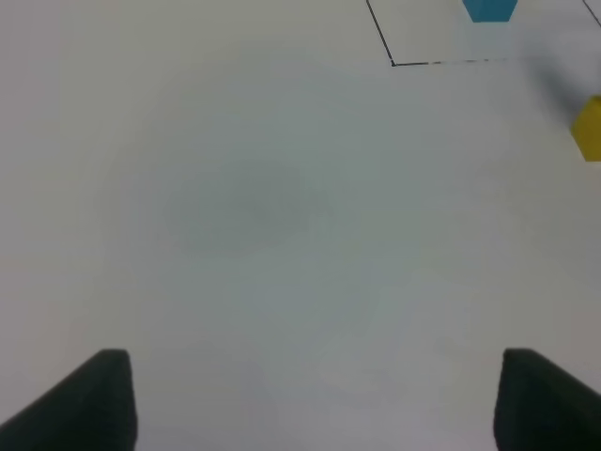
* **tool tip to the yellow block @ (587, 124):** 43 cm
